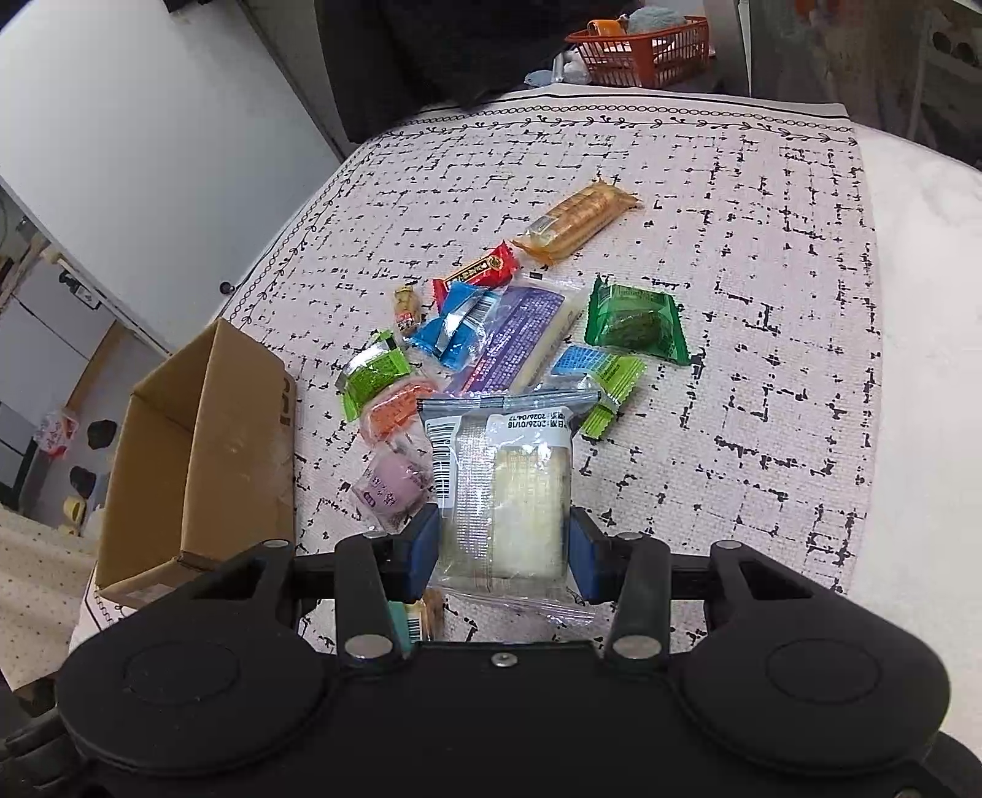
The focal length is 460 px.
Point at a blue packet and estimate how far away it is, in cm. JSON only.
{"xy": [452, 336], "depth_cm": 31.0}
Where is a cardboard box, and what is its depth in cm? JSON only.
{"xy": [202, 472], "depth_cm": 23.1}
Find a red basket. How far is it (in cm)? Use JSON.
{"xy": [666, 56], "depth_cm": 41.3}
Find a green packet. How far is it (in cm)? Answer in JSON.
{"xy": [625, 317], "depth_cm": 24.8}
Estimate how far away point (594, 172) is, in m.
0.373
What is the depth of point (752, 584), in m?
0.075
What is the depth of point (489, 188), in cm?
40.8
